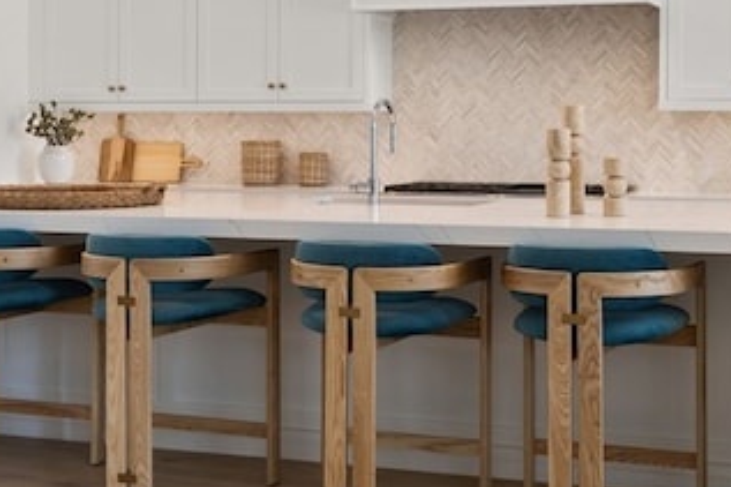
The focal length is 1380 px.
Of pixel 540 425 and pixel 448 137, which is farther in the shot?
pixel 448 137

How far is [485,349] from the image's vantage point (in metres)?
4.10

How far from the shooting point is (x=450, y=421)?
4437 mm

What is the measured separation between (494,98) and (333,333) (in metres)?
3.19

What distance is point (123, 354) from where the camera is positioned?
4115 mm

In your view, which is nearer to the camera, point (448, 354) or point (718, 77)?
point (448, 354)

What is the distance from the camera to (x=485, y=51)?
6792 millimetres

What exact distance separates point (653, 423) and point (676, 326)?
1.84ft

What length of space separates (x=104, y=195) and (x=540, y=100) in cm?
281

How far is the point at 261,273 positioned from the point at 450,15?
8.22 ft

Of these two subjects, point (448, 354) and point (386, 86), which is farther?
point (386, 86)

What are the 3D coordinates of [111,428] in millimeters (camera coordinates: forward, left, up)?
(4149, 746, -541)

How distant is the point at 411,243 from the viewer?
3.85 m

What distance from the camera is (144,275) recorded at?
4.08m

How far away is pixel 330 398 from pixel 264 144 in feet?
11.1

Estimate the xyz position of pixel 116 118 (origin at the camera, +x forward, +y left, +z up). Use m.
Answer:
(7.55, 1.36, 0.68)

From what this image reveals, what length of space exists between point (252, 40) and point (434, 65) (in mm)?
918

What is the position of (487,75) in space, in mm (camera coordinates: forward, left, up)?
(6799, -606, 833)

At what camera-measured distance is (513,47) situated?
6.74m

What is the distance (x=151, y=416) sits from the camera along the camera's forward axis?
4203 mm

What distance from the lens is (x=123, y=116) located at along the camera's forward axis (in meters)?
7.55
